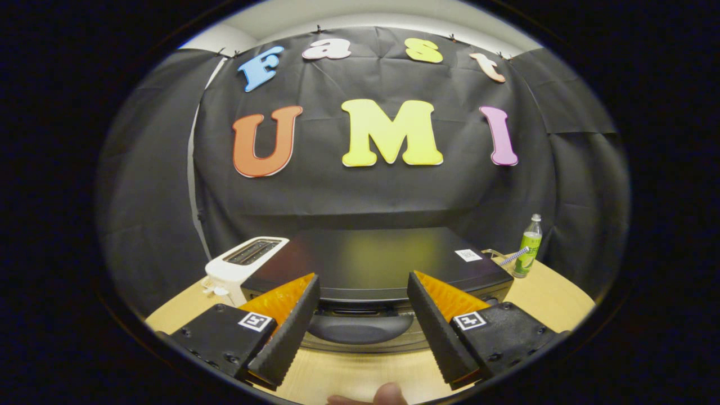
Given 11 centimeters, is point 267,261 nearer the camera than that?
no

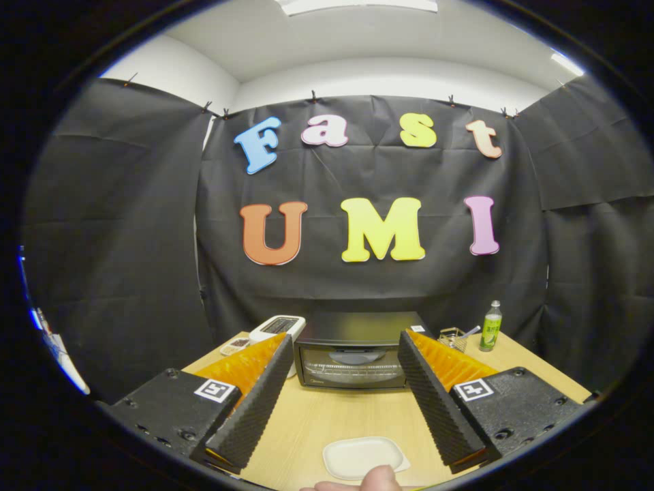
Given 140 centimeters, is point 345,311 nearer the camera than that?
yes

